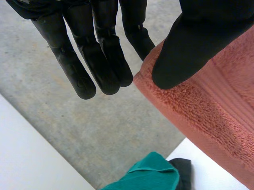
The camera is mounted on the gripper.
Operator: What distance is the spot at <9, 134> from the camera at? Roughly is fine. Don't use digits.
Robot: sixty centimetres
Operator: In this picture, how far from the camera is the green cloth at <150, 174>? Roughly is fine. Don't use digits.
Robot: thirty-nine centimetres
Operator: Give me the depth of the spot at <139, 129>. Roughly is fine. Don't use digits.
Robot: seventy-one centimetres
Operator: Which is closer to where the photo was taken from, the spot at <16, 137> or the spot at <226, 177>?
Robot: the spot at <226, 177>
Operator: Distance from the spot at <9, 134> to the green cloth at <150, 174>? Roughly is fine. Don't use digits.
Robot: fifty-six centimetres
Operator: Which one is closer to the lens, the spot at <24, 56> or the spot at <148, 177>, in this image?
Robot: the spot at <148, 177>
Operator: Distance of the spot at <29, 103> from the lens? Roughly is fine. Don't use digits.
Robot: sixty-nine centimetres
